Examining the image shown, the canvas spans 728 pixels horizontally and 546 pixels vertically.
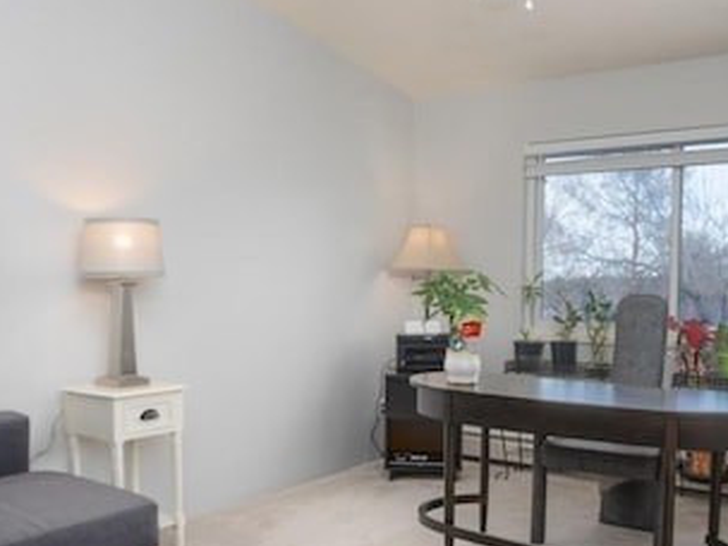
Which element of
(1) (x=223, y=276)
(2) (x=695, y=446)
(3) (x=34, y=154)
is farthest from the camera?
(1) (x=223, y=276)

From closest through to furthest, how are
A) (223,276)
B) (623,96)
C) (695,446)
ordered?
1. (695,446)
2. (223,276)
3. (623,96)

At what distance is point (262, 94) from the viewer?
13.3 feet

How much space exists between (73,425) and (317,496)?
142 centimetres

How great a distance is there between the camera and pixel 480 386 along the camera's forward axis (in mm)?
2935

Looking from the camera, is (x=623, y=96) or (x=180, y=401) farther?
(x=623, y=96)

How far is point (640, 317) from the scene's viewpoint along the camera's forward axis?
10.7 ft

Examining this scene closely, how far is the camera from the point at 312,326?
4349mm

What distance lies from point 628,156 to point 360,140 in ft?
5.43

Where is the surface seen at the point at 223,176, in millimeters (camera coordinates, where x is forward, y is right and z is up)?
(3841, -705, 485)

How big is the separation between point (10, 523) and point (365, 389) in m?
2.76

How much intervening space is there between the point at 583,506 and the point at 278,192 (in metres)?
2.33

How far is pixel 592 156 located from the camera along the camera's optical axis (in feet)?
15.3

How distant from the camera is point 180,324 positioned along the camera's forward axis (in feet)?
11.8

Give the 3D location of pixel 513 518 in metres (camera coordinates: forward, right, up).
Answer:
(3.59, 0.74, -1.21)

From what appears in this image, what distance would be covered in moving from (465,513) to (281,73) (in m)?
2.55

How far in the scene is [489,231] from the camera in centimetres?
500

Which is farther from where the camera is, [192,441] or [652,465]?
[192,441]

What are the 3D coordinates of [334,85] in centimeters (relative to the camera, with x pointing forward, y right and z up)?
(457, -17, 113)

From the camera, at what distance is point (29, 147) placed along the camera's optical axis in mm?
3060

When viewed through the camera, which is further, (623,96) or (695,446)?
(623,96)

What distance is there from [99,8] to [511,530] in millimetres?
2962

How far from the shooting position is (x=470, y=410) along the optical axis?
2835mm
